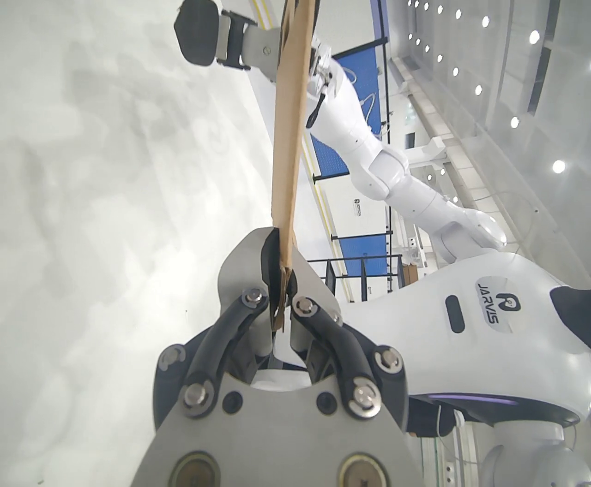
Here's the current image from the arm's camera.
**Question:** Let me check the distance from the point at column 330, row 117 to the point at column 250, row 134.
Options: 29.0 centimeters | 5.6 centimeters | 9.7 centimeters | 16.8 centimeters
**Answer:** 29.0 centimeters

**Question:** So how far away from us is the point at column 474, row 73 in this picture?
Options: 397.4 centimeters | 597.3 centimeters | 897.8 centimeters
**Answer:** 397.4 centimeters

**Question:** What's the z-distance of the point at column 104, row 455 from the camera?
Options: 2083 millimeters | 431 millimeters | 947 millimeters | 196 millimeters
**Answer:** 196 millimeters

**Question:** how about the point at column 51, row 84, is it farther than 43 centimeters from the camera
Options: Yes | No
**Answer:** No

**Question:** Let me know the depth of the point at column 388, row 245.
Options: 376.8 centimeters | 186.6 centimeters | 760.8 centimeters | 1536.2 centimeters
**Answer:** 376.8 centimeters

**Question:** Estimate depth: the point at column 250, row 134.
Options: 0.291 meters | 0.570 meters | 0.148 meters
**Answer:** 0.570 meters

